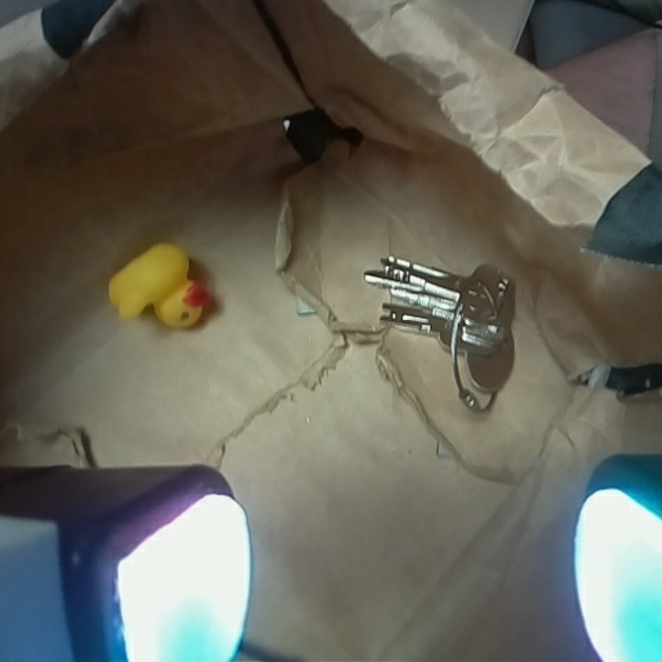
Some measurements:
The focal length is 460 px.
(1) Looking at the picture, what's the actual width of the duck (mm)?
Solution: The true width of the duck is 26 mm.
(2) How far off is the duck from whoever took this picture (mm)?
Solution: Relative to the camera, the duck sits at a depth of 156 mm.
